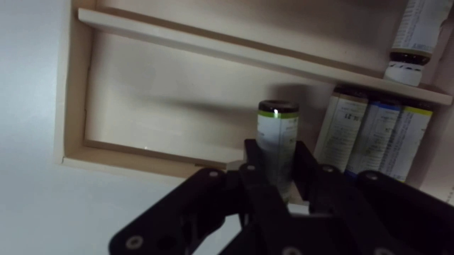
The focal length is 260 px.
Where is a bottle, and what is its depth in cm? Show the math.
Pixel: (277, 129)
Edges: (261, 149), (294, 151)
Apparent span = sqrt((294 - 261)^2 + (151 - 149)^2) = 33 px
Actual span ≈ 2.0 cm
Depth = focal length * actual span / apparent span = 260 * 2.0 / 33 = 15.8 cm
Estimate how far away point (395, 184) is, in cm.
11.5
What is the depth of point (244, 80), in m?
0.187
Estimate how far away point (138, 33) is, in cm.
16.0
